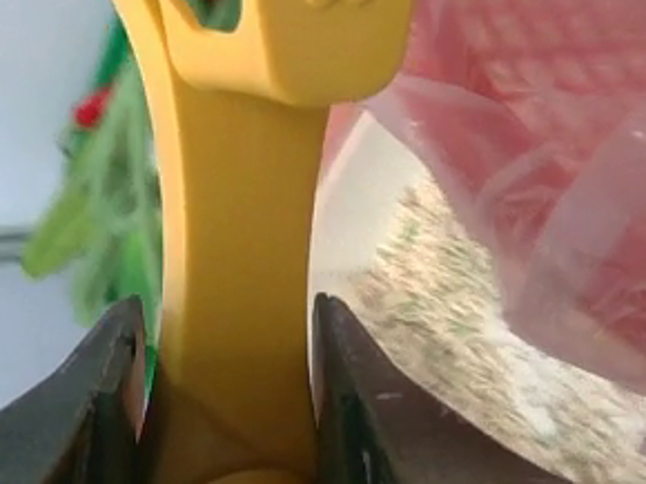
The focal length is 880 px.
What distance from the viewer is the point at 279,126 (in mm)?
105

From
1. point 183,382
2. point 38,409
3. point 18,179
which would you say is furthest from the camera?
point 18,179

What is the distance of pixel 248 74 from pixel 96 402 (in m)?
0.040

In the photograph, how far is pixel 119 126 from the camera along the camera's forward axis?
0.588 meters

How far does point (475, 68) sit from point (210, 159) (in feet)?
0.270

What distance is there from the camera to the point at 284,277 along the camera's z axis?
0.377 ft

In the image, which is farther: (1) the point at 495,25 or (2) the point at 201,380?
(1) the point at 495,25

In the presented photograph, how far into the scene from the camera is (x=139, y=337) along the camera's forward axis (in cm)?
12.4

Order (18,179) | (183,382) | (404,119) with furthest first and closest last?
1. (18,179)
2. (404,119)
3. (183,382)

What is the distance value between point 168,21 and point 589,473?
371 millimetres

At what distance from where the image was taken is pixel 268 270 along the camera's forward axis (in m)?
0.114

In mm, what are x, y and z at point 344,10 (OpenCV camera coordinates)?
(2, -25, 92)

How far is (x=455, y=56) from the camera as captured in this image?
17.1cm

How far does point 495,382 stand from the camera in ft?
1.489

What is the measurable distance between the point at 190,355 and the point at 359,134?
30.9 cm

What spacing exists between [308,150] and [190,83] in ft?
0.057

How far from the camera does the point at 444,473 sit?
82 mm

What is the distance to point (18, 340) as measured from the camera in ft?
2.684

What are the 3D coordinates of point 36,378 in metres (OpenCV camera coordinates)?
(-0.269, 0.127, 0.805)

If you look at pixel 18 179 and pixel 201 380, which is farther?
pixel 18 179

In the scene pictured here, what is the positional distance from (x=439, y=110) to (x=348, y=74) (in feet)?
0.237

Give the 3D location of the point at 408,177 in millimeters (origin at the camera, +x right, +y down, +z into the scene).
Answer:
(43, -33, 451)

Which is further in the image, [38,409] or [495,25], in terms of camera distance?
[495,25]
